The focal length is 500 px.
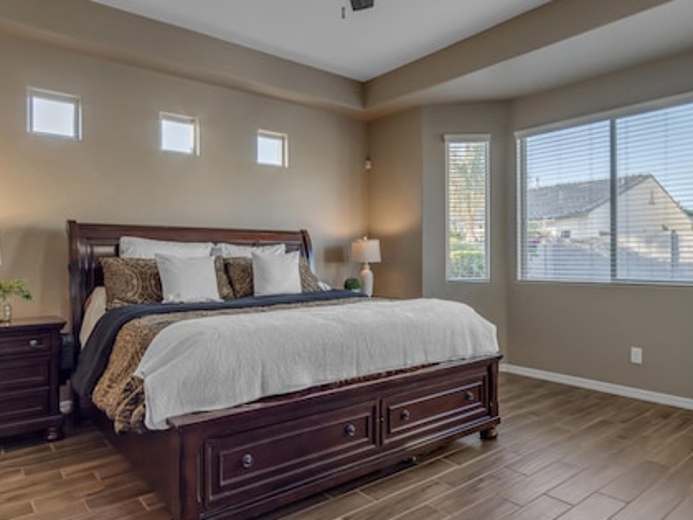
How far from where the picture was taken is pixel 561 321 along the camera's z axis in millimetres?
4662

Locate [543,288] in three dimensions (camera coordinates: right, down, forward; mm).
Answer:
(1947, 279, 4835)

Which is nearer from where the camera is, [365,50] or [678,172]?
[678,172]

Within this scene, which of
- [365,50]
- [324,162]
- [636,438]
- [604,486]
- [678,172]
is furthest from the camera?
[324,162]

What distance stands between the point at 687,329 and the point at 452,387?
220 cm

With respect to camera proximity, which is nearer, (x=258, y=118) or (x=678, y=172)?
(x=678, y=172)

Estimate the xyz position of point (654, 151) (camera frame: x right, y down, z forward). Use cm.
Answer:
(256, -90, 405)

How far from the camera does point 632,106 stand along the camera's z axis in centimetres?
414

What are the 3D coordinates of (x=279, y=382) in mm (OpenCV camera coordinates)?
(-297, 556, 2298)

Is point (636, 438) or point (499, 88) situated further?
point (499, 88)

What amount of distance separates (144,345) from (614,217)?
3894 millimetres

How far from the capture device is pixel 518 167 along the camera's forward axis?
5.07m

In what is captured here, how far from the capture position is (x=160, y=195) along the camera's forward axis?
450cm

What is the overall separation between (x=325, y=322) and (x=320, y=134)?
3434 mm

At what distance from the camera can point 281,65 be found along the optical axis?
4885 mm

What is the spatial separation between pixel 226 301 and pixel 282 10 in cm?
224

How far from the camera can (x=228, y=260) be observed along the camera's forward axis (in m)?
4.24

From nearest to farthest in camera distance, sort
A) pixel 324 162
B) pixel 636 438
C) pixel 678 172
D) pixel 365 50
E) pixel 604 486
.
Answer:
pixel 604 486 → pixel 636 438 → pixel 678 172 → pixel 365 50 → pixel 324 162

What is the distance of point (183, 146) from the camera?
471 centimetres

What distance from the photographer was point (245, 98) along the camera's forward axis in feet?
16.4

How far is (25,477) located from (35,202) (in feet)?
6.69

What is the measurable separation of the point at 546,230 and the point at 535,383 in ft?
4.89

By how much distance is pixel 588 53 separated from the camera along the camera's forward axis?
3.87 meters
